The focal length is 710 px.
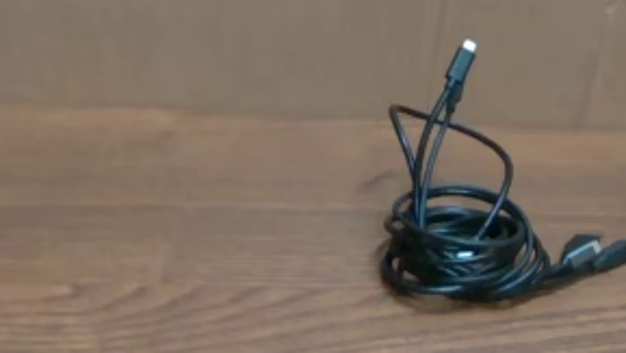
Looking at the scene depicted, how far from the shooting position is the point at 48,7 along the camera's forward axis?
1.885 feet

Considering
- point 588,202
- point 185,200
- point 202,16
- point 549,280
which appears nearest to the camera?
point 549,280

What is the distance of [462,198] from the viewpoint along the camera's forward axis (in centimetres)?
48.6

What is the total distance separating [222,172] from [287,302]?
15.7cm

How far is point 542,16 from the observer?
597 mm

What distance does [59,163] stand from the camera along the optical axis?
0.52m

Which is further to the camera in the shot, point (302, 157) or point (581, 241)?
point (302, 157)

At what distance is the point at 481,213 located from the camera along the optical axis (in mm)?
431

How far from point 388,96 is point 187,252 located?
0.27 meters

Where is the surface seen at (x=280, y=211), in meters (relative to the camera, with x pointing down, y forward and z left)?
(0.024, 0.477, 0.021)

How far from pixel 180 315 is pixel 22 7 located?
32.8cm

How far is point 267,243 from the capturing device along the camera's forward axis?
44.1 cm

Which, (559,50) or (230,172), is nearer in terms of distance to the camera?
(230,172)

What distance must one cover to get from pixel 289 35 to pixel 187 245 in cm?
23.3

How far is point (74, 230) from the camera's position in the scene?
0.44m

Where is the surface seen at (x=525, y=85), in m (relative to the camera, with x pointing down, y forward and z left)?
(-0.080, 0.624, -0.189)

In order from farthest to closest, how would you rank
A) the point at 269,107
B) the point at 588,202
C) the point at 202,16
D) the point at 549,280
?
the point at 269,107 > the point at 202,16 > the point at 588,202 > the point at 549,280

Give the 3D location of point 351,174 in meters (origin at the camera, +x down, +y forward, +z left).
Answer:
(-0.001, 0.533, -0.030)

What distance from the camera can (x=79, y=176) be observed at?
50.3 centimetres

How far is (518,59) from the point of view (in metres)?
0.61

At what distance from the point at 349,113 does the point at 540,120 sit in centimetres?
17.6

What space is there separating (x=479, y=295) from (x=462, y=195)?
0.08 metres
